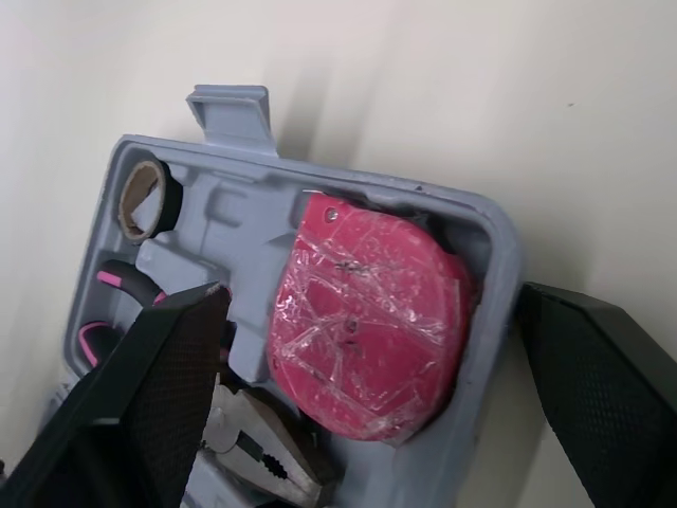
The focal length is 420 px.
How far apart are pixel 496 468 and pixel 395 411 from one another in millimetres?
28

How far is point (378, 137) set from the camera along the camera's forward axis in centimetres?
12.4

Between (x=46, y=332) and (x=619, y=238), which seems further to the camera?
(x=46, y=332)

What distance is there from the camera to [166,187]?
0.588 feet

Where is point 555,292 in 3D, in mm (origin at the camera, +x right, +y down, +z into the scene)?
(45, 8, 87)

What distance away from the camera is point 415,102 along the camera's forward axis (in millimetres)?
119

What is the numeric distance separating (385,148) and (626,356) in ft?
0.266

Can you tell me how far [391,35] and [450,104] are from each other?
1.33 inches

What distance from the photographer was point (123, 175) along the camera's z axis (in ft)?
0.660

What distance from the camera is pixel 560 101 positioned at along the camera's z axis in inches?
3.76

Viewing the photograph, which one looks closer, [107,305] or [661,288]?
[661,288]

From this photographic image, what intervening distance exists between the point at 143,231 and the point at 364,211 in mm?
129

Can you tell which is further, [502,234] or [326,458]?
[326,458]

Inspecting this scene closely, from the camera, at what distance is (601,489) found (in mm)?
70

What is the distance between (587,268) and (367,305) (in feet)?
0.160

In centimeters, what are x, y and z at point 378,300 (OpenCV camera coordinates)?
(0.9, 1.0, 10.0)

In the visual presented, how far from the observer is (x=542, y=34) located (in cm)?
10.1

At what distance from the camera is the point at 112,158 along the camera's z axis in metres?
0.199

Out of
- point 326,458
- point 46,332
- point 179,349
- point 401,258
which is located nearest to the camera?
point 179,349

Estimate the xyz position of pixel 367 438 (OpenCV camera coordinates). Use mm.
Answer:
(7, 43, 98)

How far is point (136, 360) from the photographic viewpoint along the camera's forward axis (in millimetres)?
64

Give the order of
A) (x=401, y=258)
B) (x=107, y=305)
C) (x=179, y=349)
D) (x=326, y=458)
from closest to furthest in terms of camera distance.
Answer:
(x=179, y=349)
(x=401, y=258)
(x=326, y=458)
(x=107, y=305)

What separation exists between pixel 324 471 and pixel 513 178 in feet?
0.304
